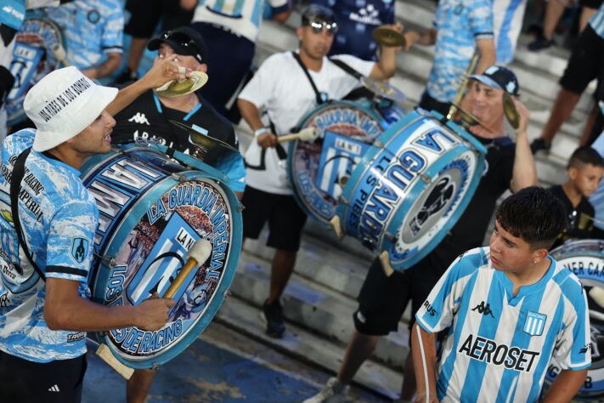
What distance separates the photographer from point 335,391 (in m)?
5.33

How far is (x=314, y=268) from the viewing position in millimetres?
6672

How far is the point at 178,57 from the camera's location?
15.1 ft

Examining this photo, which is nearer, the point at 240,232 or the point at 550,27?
the point at 240,232

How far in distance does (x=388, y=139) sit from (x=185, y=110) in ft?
3.99

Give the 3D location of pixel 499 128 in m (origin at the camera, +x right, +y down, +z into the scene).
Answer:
(1.23, -0.45, 5.17)

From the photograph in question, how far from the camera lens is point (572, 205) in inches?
211

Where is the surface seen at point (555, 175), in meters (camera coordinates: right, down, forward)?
(2.21, -0.23, 7.19)

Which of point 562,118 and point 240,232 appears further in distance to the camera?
point 562,118

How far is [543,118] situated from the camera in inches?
307

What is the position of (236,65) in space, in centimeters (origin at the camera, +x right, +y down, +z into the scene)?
(-53, -111, 669)

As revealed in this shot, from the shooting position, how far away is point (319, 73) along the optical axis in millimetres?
6070

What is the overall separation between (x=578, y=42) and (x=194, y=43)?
11.9 ft

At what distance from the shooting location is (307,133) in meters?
5.58

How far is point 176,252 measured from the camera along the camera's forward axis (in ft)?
11.5

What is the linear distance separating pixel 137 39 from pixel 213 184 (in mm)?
4487

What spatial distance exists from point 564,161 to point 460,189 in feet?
9.18

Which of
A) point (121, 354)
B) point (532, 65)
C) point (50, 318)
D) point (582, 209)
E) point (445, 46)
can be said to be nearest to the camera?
point (50, 318)

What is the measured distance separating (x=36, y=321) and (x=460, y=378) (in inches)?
68.9

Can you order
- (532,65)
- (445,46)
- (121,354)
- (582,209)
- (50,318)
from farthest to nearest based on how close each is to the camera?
(532,65) > (445,46) > (582,209) > (121,354) > (50,318)

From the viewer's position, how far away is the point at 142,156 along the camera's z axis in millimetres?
3553

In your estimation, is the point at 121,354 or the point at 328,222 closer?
the point at 121,354

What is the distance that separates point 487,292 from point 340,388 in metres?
2.14
